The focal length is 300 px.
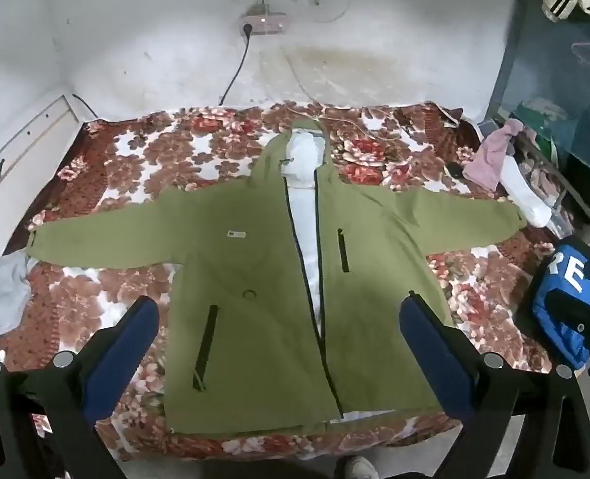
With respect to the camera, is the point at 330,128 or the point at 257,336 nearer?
the point at 257,336

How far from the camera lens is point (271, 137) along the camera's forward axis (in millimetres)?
1131

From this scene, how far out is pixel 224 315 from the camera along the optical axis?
2.043 feet

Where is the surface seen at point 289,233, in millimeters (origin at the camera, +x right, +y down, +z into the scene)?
(-14, -15, 812)

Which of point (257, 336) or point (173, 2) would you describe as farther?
point (173, 2)

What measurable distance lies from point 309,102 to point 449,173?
689mm

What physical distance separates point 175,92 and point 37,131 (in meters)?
0.659

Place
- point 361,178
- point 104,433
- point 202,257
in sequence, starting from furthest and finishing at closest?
point 361,178 → point 202,257 → point 104,433

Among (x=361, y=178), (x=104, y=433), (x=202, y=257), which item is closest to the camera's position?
(x=104, y=433)

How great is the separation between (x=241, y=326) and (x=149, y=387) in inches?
9.52

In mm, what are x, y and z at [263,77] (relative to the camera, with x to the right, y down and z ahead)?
(-129, -690, 1119)

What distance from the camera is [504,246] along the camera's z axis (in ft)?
2.721

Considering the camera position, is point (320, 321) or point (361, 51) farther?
point (361, 51)

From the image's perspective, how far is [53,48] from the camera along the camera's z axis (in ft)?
2.609

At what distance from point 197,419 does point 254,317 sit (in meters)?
0.259

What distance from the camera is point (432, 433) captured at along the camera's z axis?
20.81 inches

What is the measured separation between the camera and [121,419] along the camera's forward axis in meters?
0.428

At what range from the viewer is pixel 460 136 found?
117.8cm

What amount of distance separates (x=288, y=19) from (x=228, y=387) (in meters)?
1.230

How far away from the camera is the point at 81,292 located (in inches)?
23.89

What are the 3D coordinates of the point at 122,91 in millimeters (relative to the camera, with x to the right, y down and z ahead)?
(-797, -676, 1067)

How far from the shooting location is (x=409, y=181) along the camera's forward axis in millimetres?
1027

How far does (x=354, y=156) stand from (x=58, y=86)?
4.598ft
